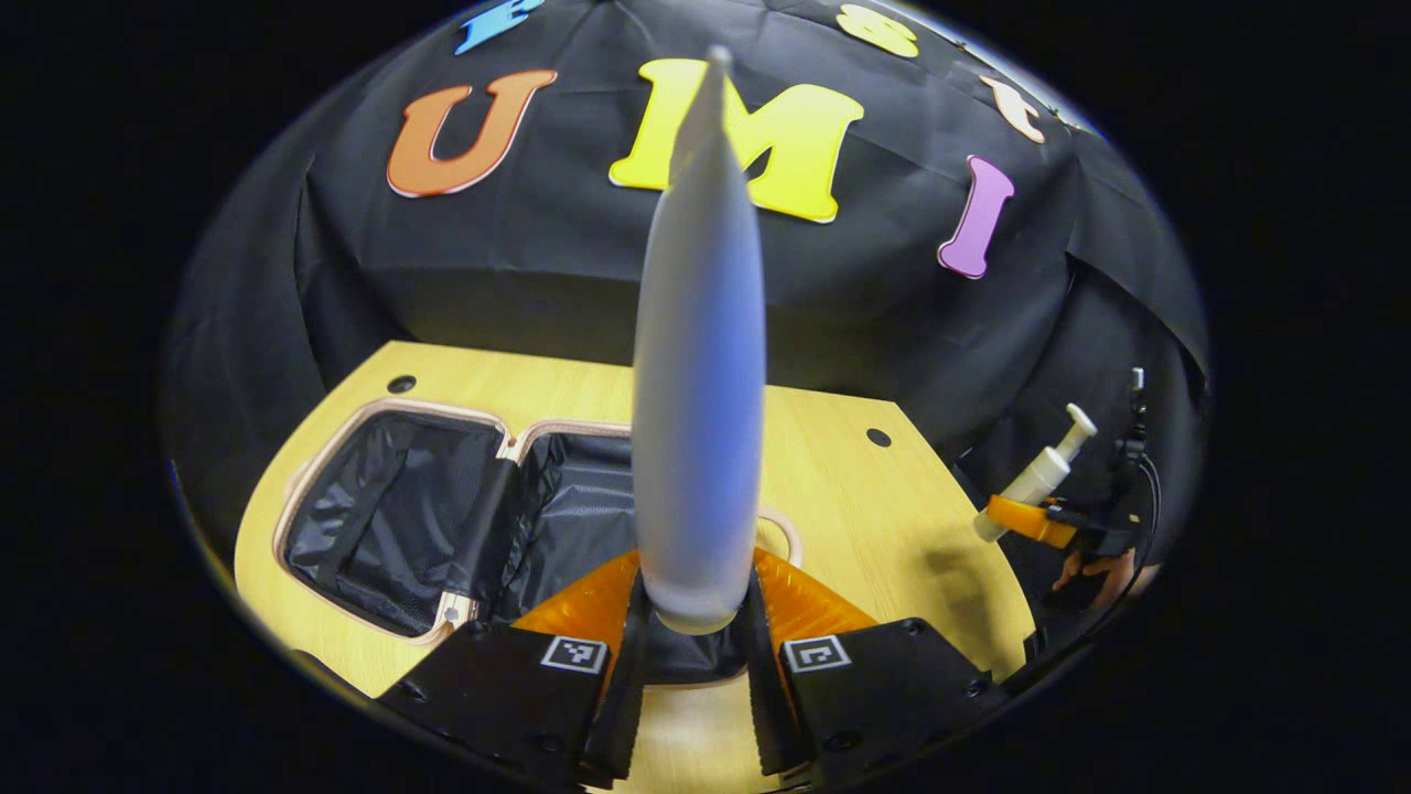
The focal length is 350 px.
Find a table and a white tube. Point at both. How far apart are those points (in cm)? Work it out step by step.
Table: at (871, 507), depth ≈ 41.7 cm
White tube: at (699, 419), depth ≈ 7.0 cm
Difference across the image ≈ 28.0 cm
Depth difference = 41.7 − 7.0 = 34.7 cm
Straight-line distance = √(difference across the image² + depth difference²) = √(28.0² + 34.7²) = 44.6 cm
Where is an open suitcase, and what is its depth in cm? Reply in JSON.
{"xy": [441, 518], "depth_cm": 21.8}
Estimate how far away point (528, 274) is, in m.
0.45
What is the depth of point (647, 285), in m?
0.07
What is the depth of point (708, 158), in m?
0.06
